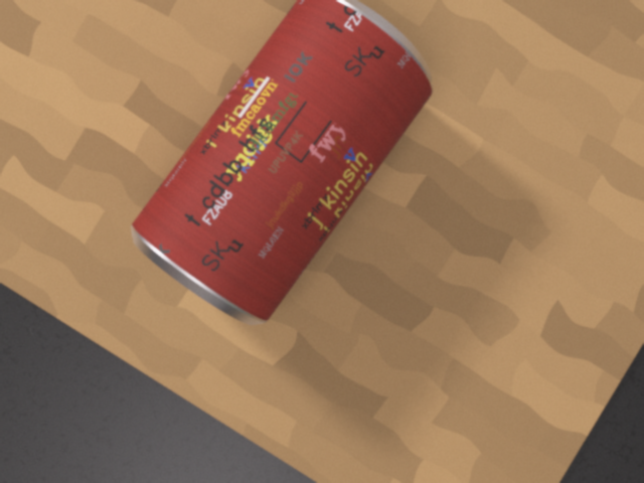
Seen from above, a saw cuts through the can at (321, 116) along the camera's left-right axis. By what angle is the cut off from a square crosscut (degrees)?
Approx. 33°
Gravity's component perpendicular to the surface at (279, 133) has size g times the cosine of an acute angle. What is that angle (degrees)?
Approx. 3°
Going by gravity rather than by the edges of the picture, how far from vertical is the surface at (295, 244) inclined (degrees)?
Approx. 41°
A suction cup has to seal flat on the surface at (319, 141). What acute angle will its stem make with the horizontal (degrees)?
Approx. 71°
